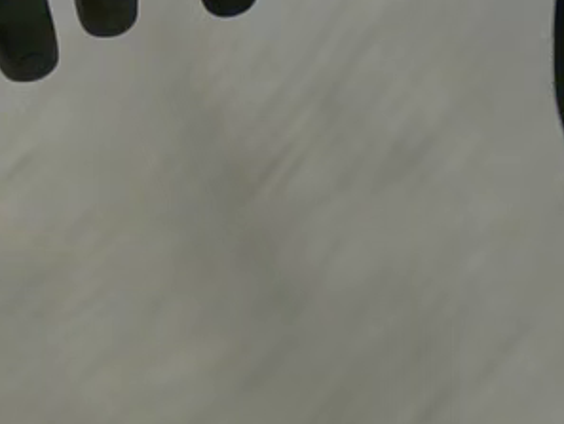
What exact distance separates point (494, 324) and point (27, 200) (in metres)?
0.429

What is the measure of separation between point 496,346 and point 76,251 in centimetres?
38.9

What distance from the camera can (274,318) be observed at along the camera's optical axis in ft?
2.060

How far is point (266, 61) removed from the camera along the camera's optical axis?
667 mm

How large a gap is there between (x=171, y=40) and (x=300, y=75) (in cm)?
11.6

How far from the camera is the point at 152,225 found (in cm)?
60.8

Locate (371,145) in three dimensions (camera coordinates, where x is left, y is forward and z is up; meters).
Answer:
(-0.079, 0.686, 0.058)

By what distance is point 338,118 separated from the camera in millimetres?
680

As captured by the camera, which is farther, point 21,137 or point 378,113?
point 378,113

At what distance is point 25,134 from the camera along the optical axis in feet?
1.931

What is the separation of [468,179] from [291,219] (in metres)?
0.181

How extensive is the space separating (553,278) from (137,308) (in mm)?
400

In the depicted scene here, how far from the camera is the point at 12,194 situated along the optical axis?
577 mm

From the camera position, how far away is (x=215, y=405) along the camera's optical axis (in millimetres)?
599

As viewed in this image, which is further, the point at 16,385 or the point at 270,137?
the point at 270,137

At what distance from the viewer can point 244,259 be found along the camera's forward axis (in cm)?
62.9

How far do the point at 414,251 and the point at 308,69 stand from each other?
188 mm

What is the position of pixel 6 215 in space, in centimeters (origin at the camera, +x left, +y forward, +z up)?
(21.3, 57.2, -0.3)

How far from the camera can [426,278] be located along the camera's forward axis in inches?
26.82

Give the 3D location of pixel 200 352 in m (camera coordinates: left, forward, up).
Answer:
(0.067, 0.602, -0.116)

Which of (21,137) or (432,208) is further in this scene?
(432,208)
